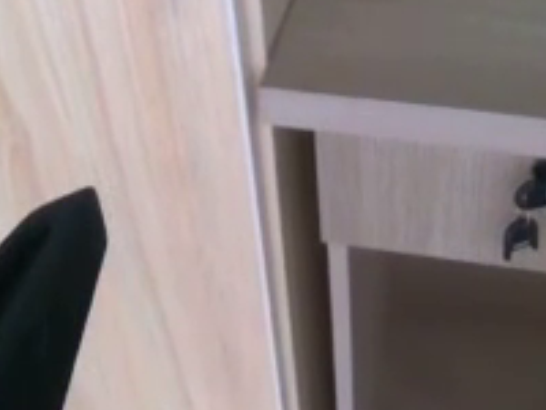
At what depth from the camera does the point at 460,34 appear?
21.43 inches

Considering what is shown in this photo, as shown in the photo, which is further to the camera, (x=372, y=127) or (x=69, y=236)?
(x=372, y=127)

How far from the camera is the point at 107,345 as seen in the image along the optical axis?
74.1cm

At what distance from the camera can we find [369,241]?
606 mm

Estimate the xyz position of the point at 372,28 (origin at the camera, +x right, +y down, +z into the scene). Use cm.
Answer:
(6.3, -10.7, 55.3)

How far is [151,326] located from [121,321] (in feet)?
0.081

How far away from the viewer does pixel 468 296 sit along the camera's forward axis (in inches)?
42.68

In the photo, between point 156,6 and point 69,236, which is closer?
point 69,236

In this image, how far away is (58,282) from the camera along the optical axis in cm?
11.6

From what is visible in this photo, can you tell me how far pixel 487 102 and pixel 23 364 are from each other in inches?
16.96

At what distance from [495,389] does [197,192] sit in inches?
22.11

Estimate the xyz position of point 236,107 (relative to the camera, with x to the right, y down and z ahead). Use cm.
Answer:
(-2.0, -5.6, 53.3)

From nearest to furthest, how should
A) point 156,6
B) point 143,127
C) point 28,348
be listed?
point 28,348, point 156,6, point 143,127

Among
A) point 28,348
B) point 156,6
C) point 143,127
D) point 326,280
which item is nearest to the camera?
point 28,348

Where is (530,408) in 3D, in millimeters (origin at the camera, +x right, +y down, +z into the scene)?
(298, 235, 987)

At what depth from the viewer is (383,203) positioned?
576 mm

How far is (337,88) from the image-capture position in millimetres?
515

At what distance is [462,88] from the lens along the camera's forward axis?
0.509 m

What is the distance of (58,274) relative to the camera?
0.381 ft

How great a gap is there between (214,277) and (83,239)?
529 millimetres

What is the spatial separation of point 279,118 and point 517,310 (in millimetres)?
643
